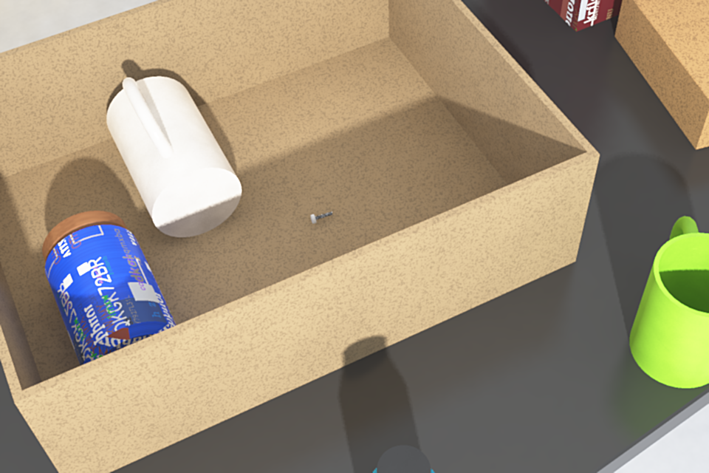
**Question:** For this image, determine the depth of the jar at pixel (x=103, y=284).
**Answer:** 67.4 cm

**Question:** Where along the depth axis is the mug at pixel (x=172, y=157), counting from the camera?
**Answer:** 74.2 cm

**Question:** Along the viewing direction, how far away is point (x=66, y=356)?
**Answer:** 72.2 cm

**Question:** So how far away from us is point (x=278, y=351) in this picture?
**Answer:** 65.7 cm

**Question:** How far away from the viewer does point (x=201, y=268) sit?
**Answer:** 76.6 cm

**Question:** From where this photo was taken, how far away is point (x=362, y=282)?
**Answer:** 64.4 cm

**Question:** Guess how far point (x=354, y=170) is from the lens.
**Answer:** 82.2 cm

**Question:** Give me the range from the camera to point (x=687, y=89).
**Answer:** 81.2 cm

